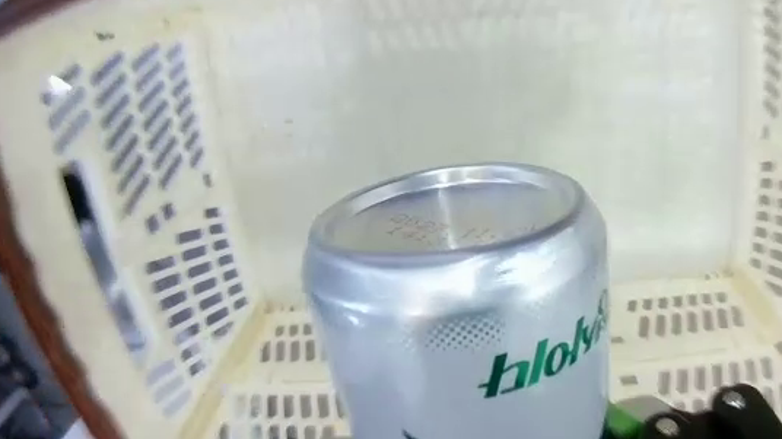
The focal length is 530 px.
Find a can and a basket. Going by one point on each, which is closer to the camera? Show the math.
Can: pixel (455, 279), depth ≈ 8.0 cm
Basket: pixel (689, 48), depth ≈ 29.9 cm
Depths: 8.0 < 29.9
Closer to the camera: can
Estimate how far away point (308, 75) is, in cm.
32.3
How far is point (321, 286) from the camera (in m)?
0.089
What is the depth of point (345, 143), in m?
0.342
